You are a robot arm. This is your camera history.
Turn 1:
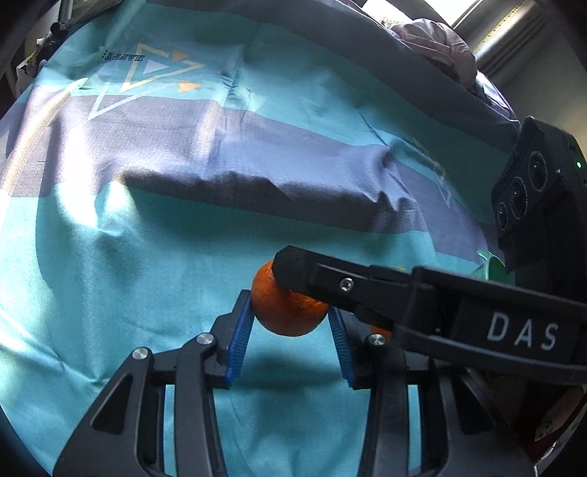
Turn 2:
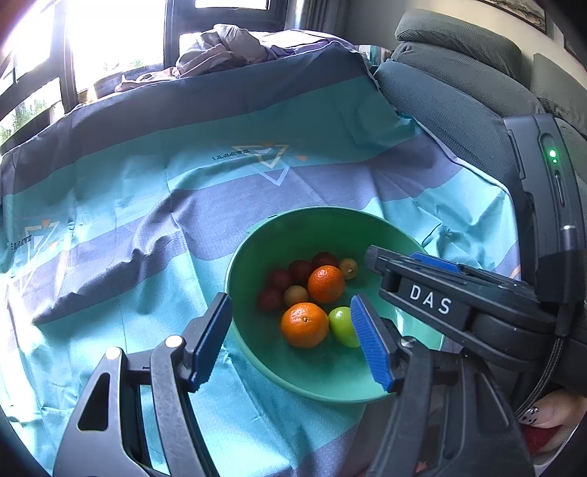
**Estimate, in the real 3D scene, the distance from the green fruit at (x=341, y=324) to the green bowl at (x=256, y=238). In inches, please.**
4.6 in

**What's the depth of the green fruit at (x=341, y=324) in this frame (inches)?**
7.9 in

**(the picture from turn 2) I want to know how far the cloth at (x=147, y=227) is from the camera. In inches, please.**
10.8 in

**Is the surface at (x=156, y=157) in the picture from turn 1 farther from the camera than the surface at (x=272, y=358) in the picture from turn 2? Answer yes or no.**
no

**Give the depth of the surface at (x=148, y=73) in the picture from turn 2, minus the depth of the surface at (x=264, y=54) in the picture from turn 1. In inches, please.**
6.0 in

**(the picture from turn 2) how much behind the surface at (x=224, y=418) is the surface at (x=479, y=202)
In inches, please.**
9.1 in

